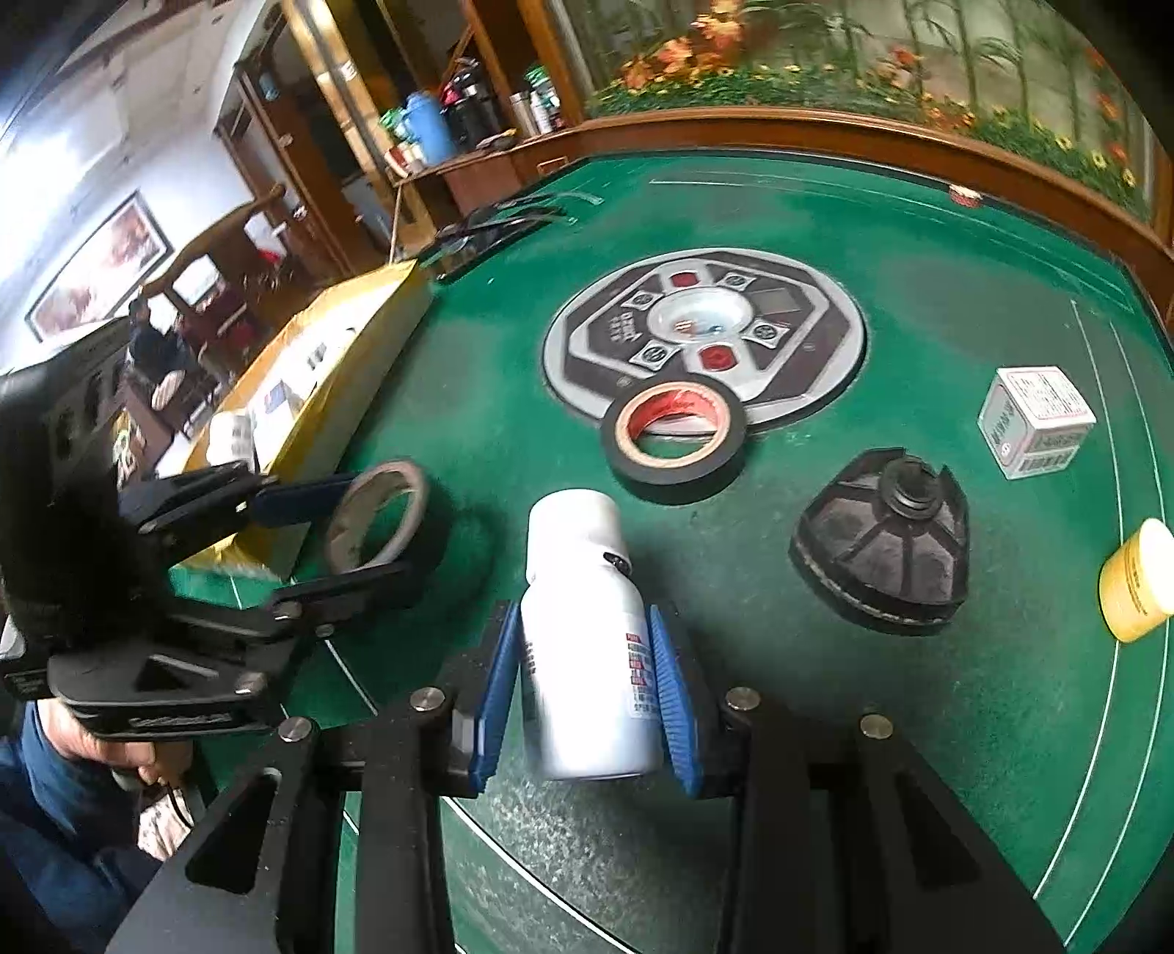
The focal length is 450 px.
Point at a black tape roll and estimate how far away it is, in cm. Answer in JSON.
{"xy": [690, 478], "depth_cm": 16.4}
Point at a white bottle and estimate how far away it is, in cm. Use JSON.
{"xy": [593, 713], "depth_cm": 9.0}
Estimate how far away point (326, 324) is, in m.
0.390
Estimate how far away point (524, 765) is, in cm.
13.1
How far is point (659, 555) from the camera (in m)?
0.166
